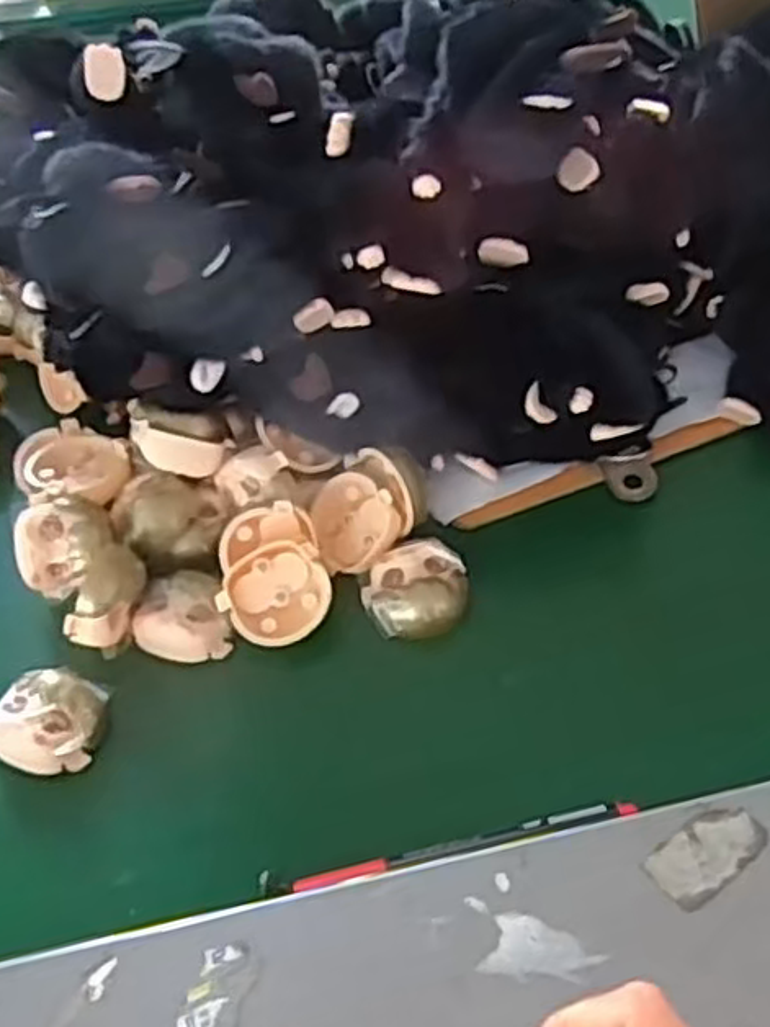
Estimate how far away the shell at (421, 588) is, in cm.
49.7
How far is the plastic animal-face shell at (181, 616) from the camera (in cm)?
48.8
